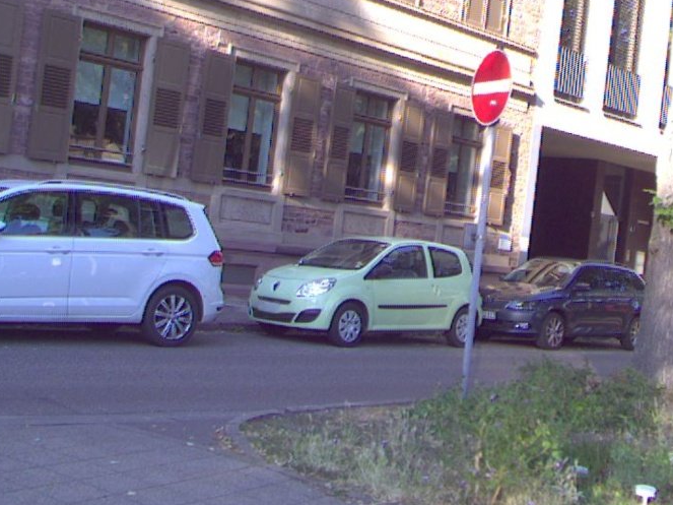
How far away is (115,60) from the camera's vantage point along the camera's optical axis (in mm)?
15014

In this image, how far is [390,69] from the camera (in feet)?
60.6

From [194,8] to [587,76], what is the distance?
10.7 m

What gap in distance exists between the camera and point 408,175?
1895cm

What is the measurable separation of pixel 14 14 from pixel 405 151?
7.79 meters

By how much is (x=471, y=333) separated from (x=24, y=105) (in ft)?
23.1

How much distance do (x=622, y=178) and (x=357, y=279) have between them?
1810 cm

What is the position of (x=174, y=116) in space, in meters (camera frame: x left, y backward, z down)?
(2.47, -15.48, -2.02)

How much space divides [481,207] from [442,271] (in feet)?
19.9

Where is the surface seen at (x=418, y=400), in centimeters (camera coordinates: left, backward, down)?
(-72, -869, 123)

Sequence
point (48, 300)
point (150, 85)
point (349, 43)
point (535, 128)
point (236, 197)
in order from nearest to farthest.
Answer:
point (48, 300) < point (150, 85) < point (236, 197) < point (349, 43) < point (535, 128)

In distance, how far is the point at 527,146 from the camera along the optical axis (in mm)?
21364

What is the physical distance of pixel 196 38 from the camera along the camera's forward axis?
51.6ft

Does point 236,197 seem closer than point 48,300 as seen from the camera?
No

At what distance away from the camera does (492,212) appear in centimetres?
2070

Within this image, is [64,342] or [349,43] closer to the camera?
[64,342]

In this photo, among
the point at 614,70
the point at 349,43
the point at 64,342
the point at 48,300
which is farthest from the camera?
the point at 614,70

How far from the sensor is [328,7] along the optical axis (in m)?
17.4

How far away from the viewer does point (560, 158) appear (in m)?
28.1

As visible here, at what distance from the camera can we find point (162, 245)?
11.1m

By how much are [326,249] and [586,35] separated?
1118cm

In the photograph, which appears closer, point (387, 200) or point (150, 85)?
point (150, 85)

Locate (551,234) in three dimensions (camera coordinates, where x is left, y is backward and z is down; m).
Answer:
(-6.25, -28.64, -0.52)
